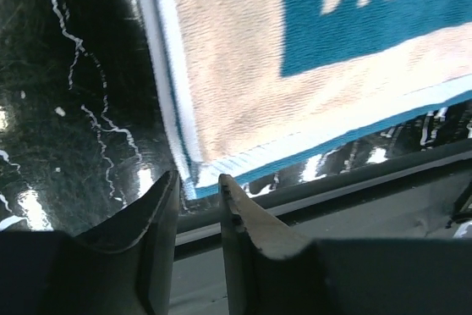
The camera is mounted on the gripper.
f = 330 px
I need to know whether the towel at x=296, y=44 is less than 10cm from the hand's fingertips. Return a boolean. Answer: true
